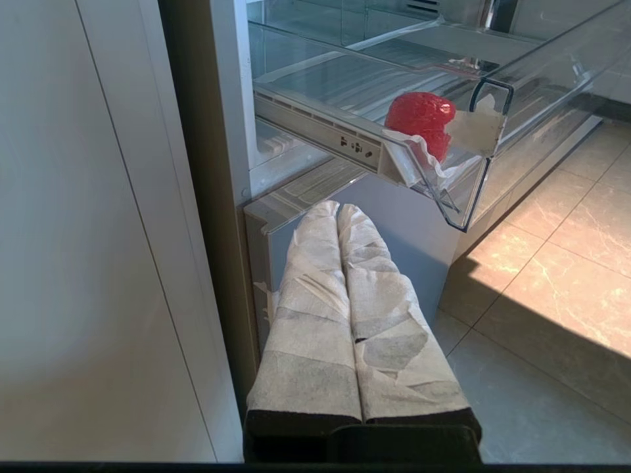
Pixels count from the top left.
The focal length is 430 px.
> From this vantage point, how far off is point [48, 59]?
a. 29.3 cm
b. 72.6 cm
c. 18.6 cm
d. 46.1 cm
a.
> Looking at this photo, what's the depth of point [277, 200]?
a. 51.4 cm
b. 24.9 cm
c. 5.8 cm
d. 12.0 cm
a.
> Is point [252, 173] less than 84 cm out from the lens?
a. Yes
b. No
a.
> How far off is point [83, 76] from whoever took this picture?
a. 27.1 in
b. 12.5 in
b.
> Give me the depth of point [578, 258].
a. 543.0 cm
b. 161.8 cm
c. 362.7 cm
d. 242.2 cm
b.
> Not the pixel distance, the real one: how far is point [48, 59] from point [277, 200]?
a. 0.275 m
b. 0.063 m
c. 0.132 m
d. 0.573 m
a.
